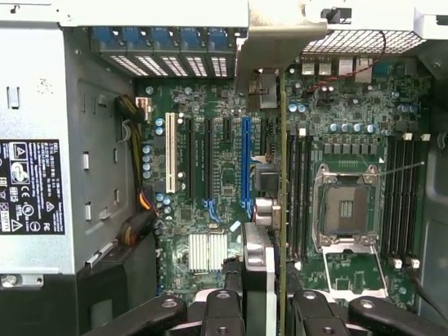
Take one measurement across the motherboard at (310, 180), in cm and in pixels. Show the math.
Actual span ≈ 31.5 cm
Endpoints: (143, 175), (421, 184)
Span in the image = sqrt((421 - 143)^2 + (184 - 175)^2) = 278 px
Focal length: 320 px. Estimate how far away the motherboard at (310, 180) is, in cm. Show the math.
Depth = focal length * actual span / span in the image = 320 * 31.5 / 278 = 36.3 cm
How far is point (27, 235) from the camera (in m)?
0.217
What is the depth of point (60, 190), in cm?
21.5
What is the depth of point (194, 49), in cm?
24.2
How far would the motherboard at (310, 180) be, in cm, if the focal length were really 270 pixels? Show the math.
Depth = focal length * actual span / span in the image = 270 * 31.5 / 278 = 30.6 cm
